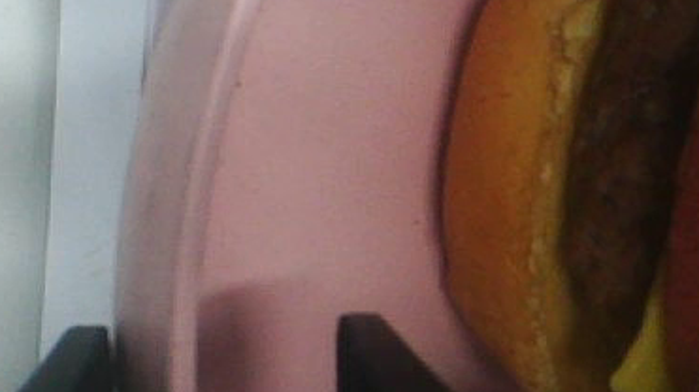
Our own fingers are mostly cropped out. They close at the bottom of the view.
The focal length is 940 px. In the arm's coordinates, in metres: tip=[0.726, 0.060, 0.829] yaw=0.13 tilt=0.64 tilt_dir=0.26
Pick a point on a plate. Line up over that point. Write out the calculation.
Plate: pixel (328, 80)
Going straight down, the gripper lands at: (58, 275)
Gap right in the picture ≈ 0.049 m
Gap up in the picture ≈ 0.028 m
Picture right, in the arm's axes = (cos(yaw), sin(yaw)) = (cos(0.13), sin(0.13)) = (0.992, 0.130)
Picture up, in the arm's axes = (-sin(yaw), cos(yaw)) = (-0.130, 0.992)
Move = gap right × picture right + gap up × picture up = 0.049 × (0.992, 0.130) + 0.028 × (-0.130, 0.992) = (0.045, 0.034) m
New position = tip + move = (0.726, 0.060) + (0.045, 0.034) = (0.771, 0.094) m
Distance to move = √(0.045² + 0.034²) = 0.056 m
Lined up before the move (within 0.02 m)? 0.056 ≥ 0.02, so no
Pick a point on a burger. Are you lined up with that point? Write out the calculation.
Burger: pixel (630, 195)
Going straight down, the gripper lands at: (58, 275)
Gap right in the picture ≈ 0.083 m
Gap up in the picture ≈ 0.010 m
Picture right, in the arm's axes = (cos(yaw), sin(yaw)) = (cos(0.13), sin(0.13)) = (0.992, 0.130)
Picture up, in the arm's axes = (-sin(yaw), cos(yaw)) = (-0.130, 0.992)
Move = gap right × picture right + gap up × picture up = 0.083 × (0.992, 0.130) + 0.010 × (-0.130, 0.992) = (0.081, 0.021) m
New position = tip + move = (0.726, 0.060) + (0.081, 0.021) = (0.807, 0.081) m
Distance to move = √(0.081² + 0.021²) = 0.084 m
Lined up (within 0.02 m)? 0.084 ≥ 0.02, so no
